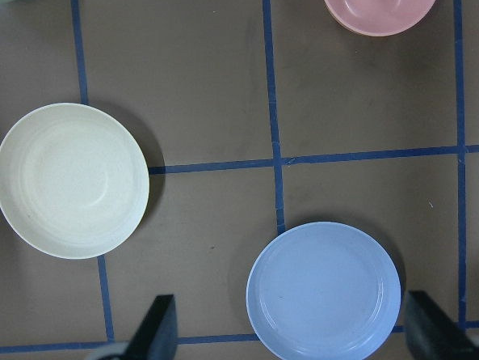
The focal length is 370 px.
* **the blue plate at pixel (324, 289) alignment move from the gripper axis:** 7.4 centimeters to the right / 14.2 centimeters down
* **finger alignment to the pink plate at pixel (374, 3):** 13.0 centimeters to the right / 23.1 centimeters up
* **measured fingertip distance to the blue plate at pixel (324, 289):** 37.4 centimeters
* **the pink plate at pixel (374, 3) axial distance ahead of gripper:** 32.7 centimeters
